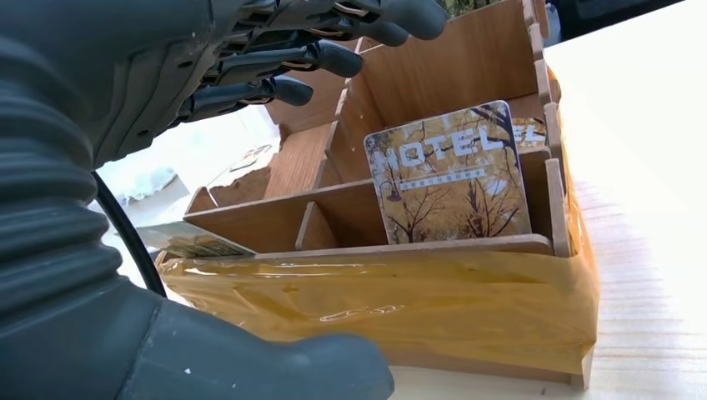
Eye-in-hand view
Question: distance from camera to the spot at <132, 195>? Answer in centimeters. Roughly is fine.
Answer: 81

